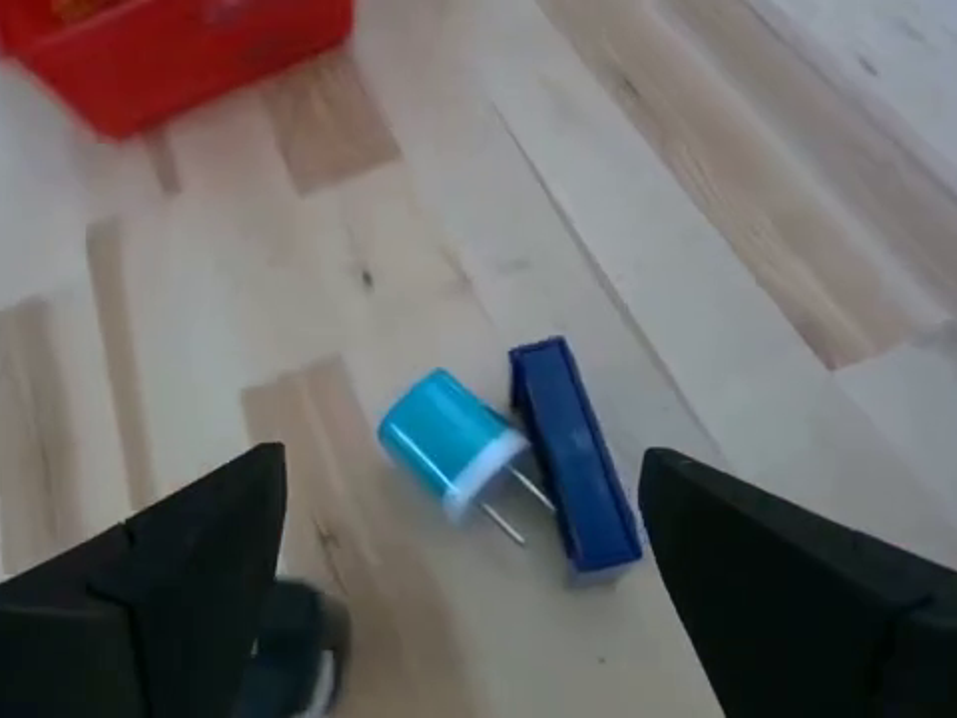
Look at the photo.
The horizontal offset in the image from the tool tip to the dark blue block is 0.032 meters right.
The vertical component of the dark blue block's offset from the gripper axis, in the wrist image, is 0.029 meters down.
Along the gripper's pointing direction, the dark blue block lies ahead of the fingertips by 0.046 meters.
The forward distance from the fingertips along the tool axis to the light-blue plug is 0.060 meters.
